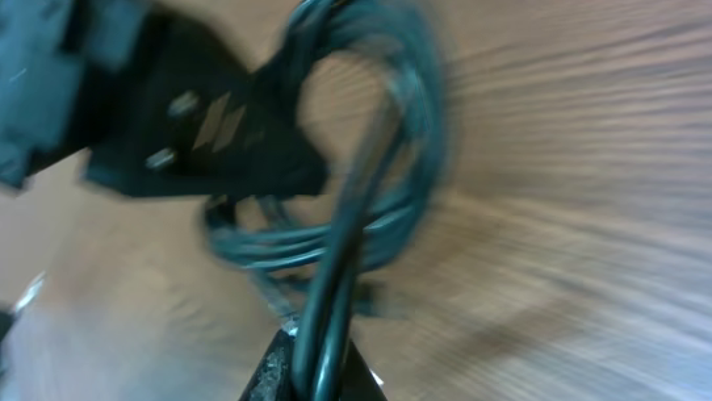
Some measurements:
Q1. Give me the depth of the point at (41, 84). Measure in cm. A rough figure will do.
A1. Roughly 11 cm

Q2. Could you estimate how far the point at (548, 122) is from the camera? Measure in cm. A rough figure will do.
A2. Roughly 26 cm

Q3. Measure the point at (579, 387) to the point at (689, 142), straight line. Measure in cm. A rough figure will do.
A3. Roughly 13 cm

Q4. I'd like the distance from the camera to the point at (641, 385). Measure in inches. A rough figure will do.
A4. Roughly 7 in

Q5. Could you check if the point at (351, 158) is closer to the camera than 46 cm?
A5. Yes

